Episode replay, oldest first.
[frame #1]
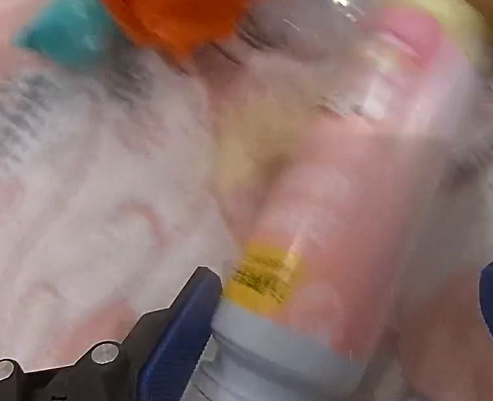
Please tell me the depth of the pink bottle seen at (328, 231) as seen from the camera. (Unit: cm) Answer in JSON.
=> {"value_cm": 9.7}
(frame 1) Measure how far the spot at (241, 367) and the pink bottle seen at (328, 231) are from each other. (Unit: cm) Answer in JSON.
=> {"value_cm": 4.1}
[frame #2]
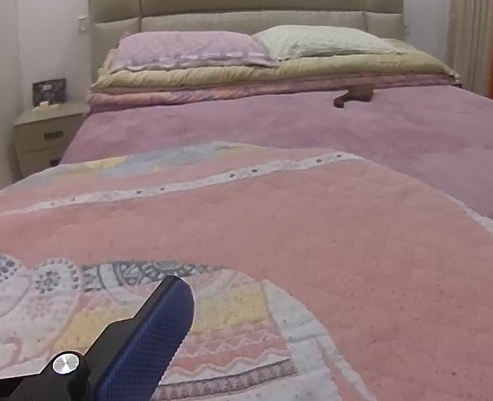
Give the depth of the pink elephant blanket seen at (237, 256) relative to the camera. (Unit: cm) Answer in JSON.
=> {"value_cm": 27.8}
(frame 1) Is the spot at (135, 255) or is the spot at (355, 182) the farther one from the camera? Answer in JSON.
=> {"value": "spot at (135, 255)"}
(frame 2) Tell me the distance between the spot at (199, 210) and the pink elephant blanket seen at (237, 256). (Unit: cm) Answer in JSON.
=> {"value_cm": 7.2}
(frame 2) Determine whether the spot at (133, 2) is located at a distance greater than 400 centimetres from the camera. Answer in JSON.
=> {"value": false}
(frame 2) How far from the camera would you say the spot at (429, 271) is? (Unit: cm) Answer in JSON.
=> {"value_cm": 24.1}
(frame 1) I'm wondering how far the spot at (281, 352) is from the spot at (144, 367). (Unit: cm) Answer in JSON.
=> {"value_cm": 3.3}
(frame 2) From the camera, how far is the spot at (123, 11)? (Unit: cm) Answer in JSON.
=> {"value_cm": 186.4}
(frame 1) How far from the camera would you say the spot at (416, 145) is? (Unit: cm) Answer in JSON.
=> {"value_cm": 10.3}
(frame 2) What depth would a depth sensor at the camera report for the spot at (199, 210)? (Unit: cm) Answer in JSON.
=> {"value_cm": 33.4}
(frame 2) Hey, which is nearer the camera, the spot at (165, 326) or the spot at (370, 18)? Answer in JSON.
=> {"value": "spot at (165, 326)"}
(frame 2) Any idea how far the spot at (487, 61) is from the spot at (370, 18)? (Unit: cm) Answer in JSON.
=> {"value_cm": 77.5}
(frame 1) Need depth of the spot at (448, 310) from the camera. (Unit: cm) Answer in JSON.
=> {"value_cm": 12.9}
